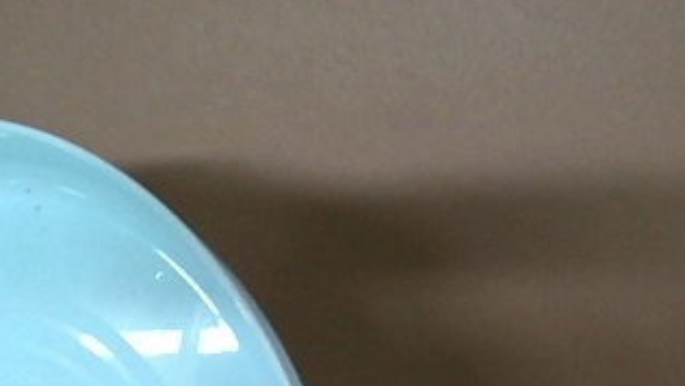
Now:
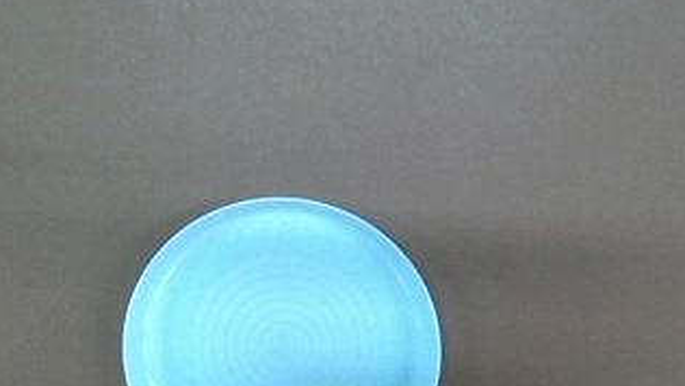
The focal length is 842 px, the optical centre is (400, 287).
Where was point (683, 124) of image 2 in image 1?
out of view
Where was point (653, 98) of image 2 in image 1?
out of view
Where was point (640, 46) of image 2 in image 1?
out of view
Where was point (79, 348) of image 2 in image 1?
out of view
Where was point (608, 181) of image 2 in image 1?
out of view
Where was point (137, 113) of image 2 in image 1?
out of view
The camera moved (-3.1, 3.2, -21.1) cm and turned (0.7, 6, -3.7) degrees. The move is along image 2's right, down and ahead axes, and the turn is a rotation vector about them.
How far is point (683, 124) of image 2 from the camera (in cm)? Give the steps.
In image 1: out of view, so can't triangulate
Depth by eye ~ 48.9 cm
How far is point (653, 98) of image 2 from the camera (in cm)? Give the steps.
In image 1: out of view, so can't triangulate
Depth by eye ~ 48.5 cm
